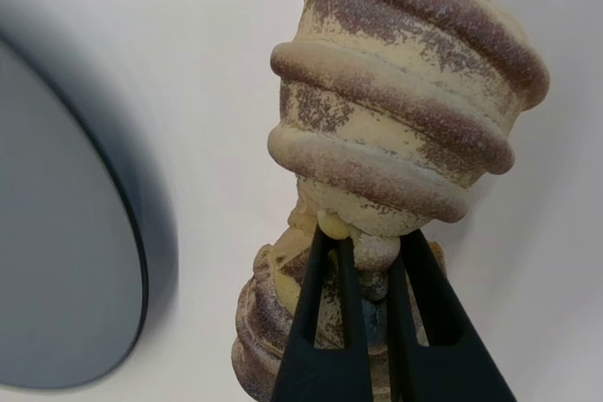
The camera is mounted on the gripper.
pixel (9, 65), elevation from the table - 1.6 cm
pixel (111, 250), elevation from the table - 1.5 cm
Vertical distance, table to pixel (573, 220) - 0.0 cm
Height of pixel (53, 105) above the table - 1.6 cm
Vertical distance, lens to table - 16.4 cm
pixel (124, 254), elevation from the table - 1.8 cm
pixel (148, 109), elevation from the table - 0.0 cm
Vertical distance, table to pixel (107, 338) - 2.2 cm
